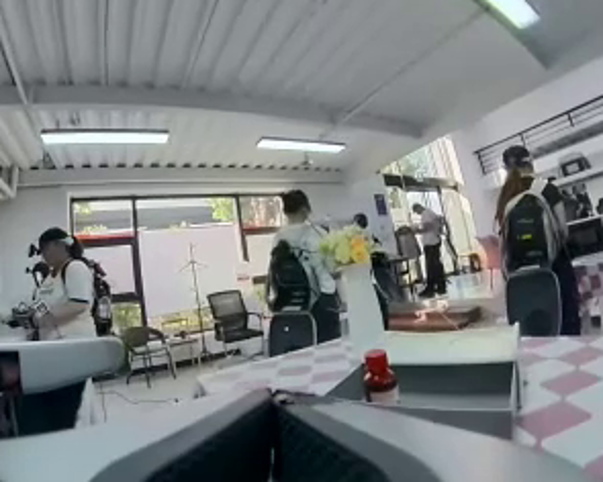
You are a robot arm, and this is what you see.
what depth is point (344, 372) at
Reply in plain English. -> Somewhere near 2.2 feet.
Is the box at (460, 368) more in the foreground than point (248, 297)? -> yes
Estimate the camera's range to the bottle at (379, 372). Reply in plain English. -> It's roughly 1.3 feet from the lens.
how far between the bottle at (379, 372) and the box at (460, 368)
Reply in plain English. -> Best guess: 0.4 feet.
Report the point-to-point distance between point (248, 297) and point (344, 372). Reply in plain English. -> approx 13.5 feet
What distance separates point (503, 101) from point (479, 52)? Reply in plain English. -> The distance is about 3.1 feet.
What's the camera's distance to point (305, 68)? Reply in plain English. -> About 9.1 feet.
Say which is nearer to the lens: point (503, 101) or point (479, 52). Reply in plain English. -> Point (479, 52), by the look of it.
